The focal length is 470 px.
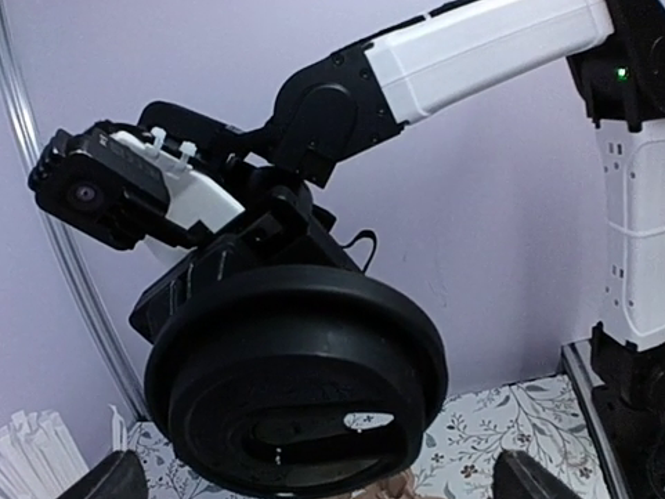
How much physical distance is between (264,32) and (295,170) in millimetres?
390

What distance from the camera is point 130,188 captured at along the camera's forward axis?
0.547 feet

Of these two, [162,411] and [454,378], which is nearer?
[162,411]

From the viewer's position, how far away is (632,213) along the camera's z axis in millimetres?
314

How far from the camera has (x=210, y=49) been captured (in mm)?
578

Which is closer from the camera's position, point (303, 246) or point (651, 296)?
point (303, 246)

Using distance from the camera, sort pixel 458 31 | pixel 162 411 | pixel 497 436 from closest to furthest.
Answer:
pixel 162 411, pixel 458 31, pixel 497 436

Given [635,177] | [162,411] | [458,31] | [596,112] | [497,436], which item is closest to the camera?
[162,411]

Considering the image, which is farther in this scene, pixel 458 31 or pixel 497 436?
pixel 497 436

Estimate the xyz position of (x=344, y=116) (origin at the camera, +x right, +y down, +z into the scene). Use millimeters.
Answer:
(7, -72, 248)

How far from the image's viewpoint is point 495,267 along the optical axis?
610mm

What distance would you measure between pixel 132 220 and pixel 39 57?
0.667 meters

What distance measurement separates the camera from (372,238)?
62.7cm

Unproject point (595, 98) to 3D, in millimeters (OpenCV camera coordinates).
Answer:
(206, -116, 317)

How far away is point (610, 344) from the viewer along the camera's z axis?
0.373m

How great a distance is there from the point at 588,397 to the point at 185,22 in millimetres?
715

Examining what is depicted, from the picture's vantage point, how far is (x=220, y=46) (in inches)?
22.58

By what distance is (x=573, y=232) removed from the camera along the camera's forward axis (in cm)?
57.4

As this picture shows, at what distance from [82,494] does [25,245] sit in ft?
2.395

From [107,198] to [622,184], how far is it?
0.348 meters

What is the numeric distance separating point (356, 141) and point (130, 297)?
2.023 ft

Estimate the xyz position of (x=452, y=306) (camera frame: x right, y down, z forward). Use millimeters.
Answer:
(167, 79, 638)

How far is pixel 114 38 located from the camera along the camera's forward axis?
0.593 meters
